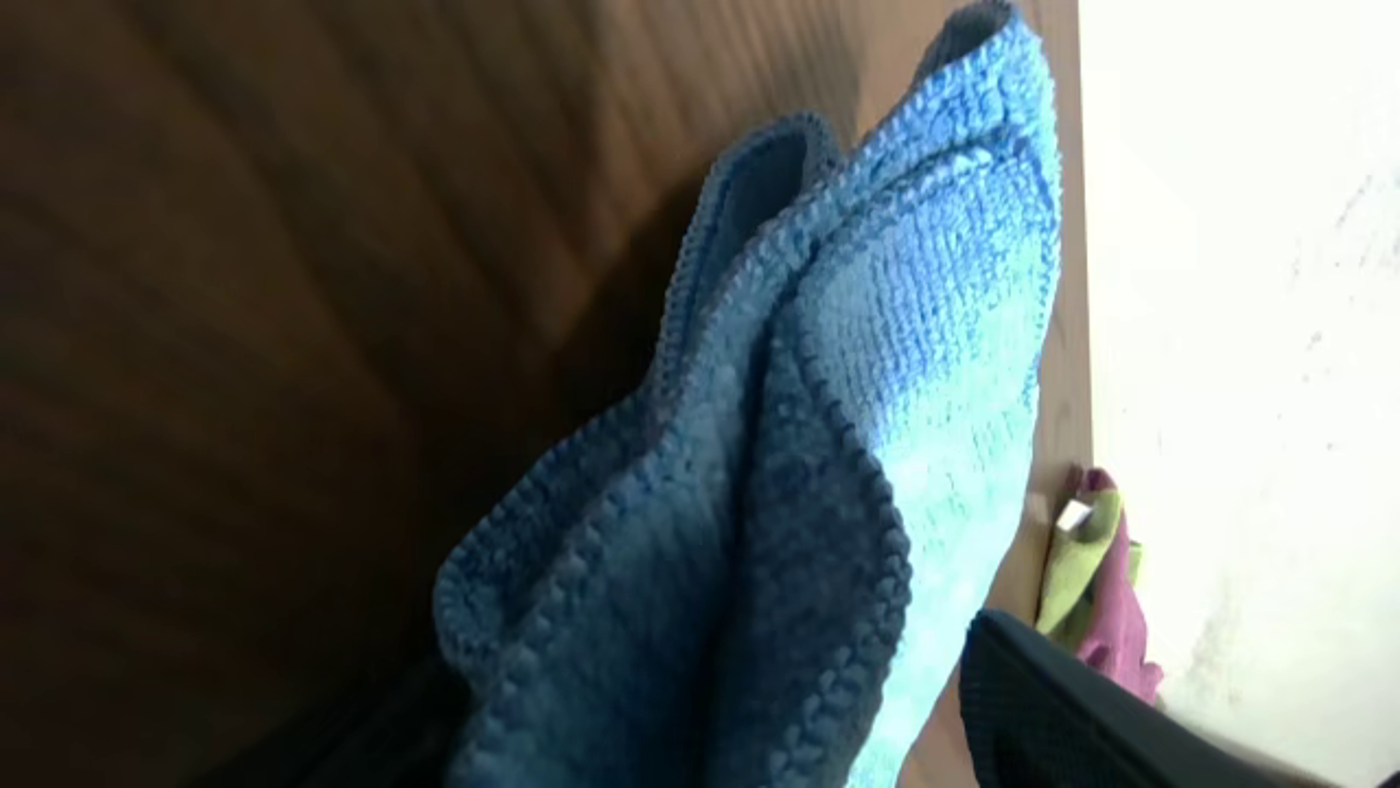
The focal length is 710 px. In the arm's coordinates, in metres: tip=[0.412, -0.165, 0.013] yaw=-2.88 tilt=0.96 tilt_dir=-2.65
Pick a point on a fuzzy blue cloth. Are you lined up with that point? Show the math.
Fuzzy blue cloth: at (707, 598)
Going straight down, the gripper lands at: (564, 586)
Gap right in the image ≈ -0.010 m (measured parallel to the ground, though from here the point appears right of the landing spot)
Gap up in the image ≈ 0.014 m
Image right, in the arm's axes = (cos(yaw), sin(yaw)) = (cos(-2.88), sin(-2.88)) = (-0.966, -0.259)
Image up, in the arm's axes = (-sin(yaw), cos(yaw)) = (0.259, -0.966)
Move = gap right × image right + gap up × image up = -0.010 × (-0.966, -0.259) + 0.014 × (0.259, -0.966) = (0.013, -0.011) m
Goal = tip + move = (0.412, -0.165) + (0.013, -0.011) = (0.425, -0.176) m
Distance to move = √(0.013² + (-0.011)²) = 0.017 m
Lined up (within 0.02 m)? 0.017 < 0.02, so yes
